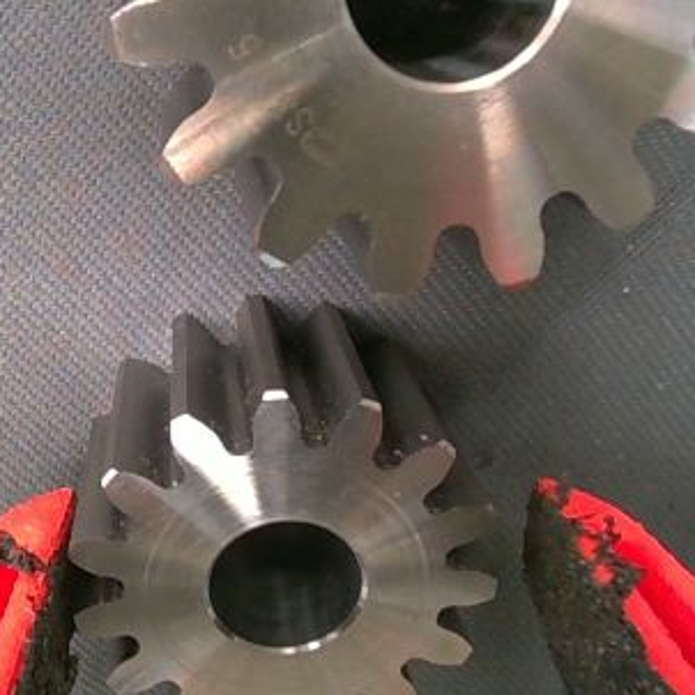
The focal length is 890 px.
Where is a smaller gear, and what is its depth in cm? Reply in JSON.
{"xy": [270, 447], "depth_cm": 7.8}
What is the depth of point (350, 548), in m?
0.083
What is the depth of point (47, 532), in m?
0.084
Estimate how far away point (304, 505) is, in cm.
8.0
